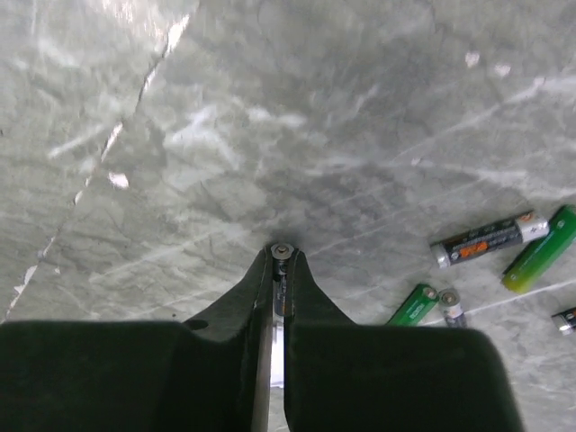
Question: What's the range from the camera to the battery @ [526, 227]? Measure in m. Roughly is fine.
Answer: The camera is 0.13 meters from the battery @ [526, 227].

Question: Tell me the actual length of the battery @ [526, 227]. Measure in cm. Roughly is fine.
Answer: I'd say 4 centimeters.

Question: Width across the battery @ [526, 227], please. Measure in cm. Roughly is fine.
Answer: About 1 centimeter.

